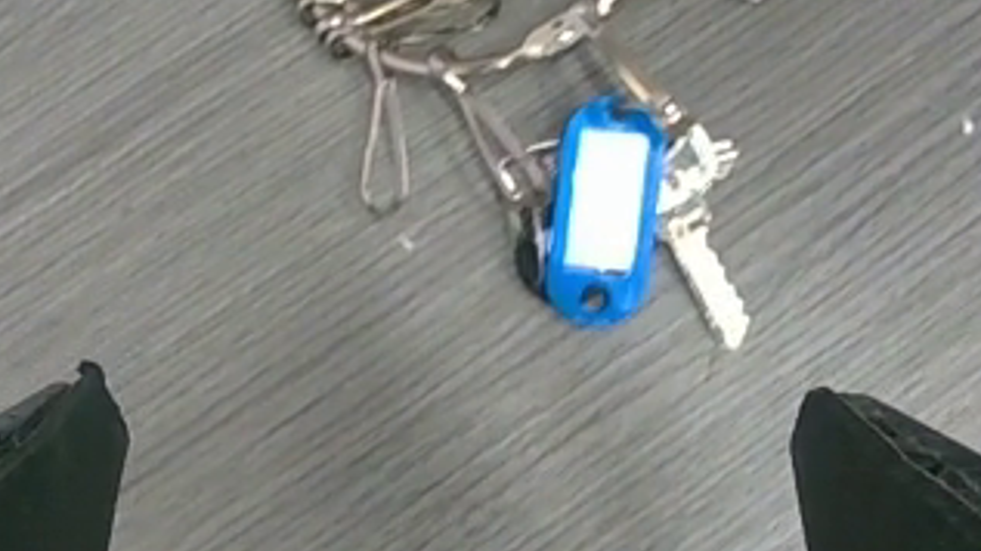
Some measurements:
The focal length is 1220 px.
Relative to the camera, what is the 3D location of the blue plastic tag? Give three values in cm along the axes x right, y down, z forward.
2.4, -2.5, 25.2
